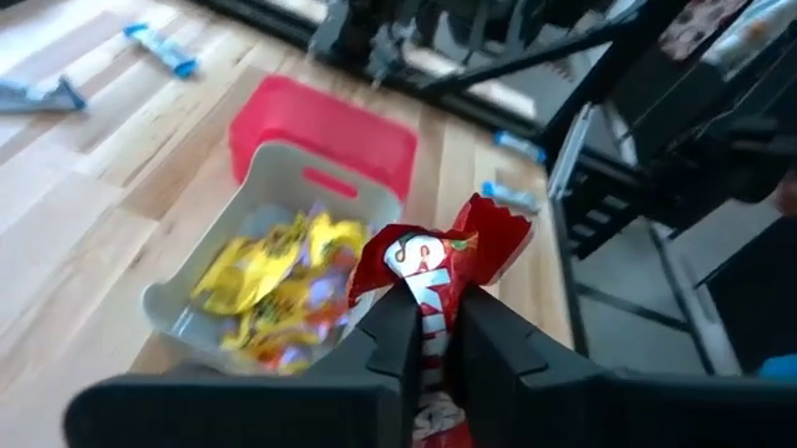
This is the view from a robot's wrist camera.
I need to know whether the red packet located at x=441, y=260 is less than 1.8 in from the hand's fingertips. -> Yep
